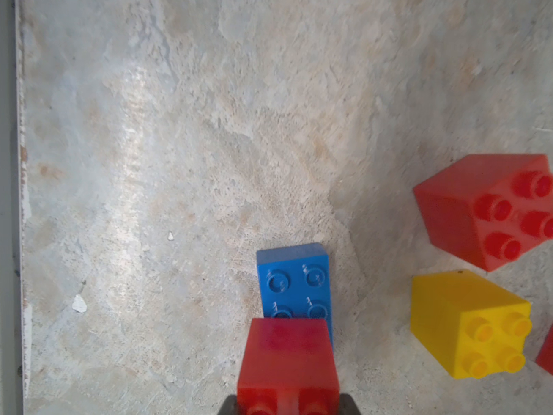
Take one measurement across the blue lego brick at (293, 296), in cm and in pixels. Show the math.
True size ≈ 3.1 cm
Opposite edges: (261, 299), (330, 293)
Apparent size = sqrt((330 - 261)^2 + (299 - 293)^2) = 69 px
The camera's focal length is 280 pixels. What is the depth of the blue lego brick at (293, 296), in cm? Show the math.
Distance from the camera = focal length * true size / apparent size = 280 * 3.1 / 69 = 12.6 cm
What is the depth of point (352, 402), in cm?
8.8
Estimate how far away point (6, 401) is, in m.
0.15
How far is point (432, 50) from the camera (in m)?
0.12
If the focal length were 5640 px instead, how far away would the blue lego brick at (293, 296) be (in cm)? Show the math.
Distance from the camera = focal length * true size / apparent size = 5640 * 3.1 / 69 = 253.4 cm
